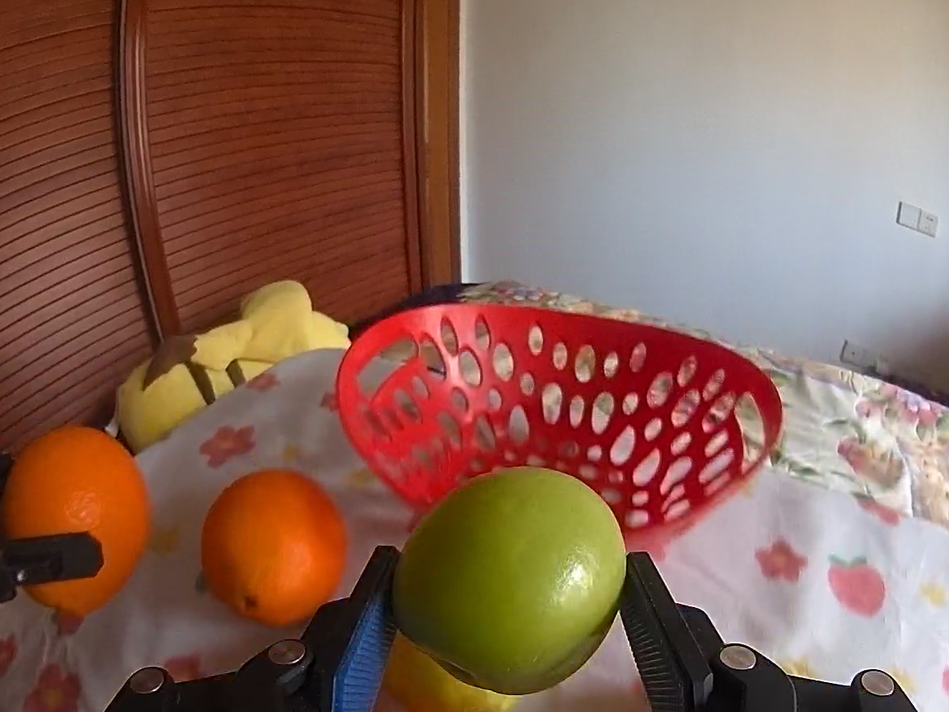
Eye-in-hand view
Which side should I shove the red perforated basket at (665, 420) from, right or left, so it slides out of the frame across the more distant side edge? Right.
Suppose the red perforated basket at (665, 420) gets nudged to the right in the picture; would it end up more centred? No.
